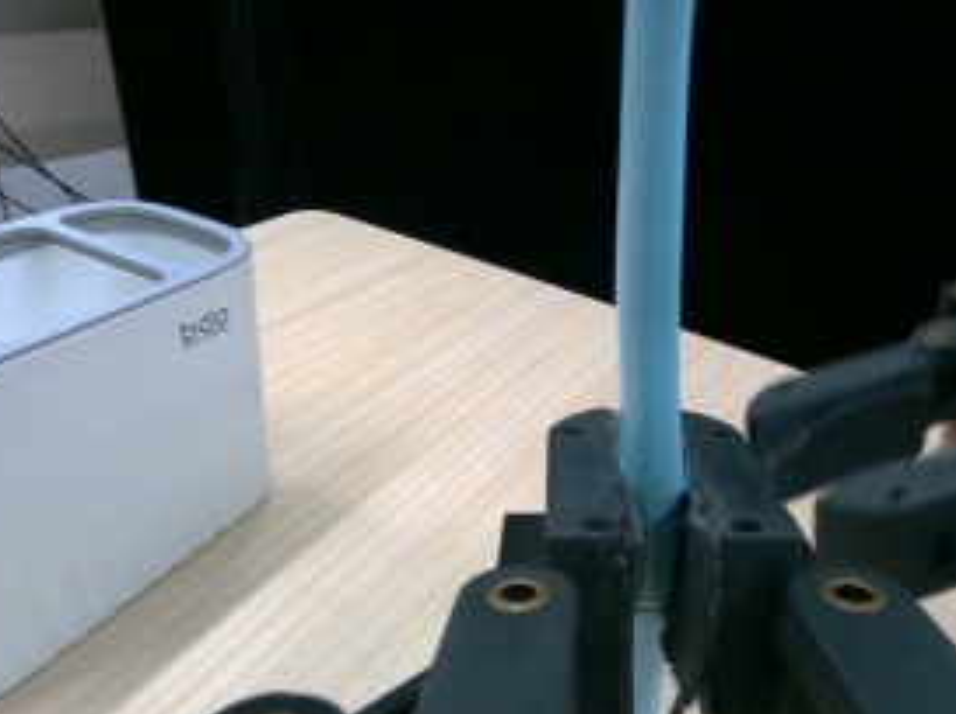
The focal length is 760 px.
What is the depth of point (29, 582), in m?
0.224
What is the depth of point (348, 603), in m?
0.282
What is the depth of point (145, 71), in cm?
114.6
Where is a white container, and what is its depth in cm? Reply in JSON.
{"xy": [54, 449], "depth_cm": 21.5}
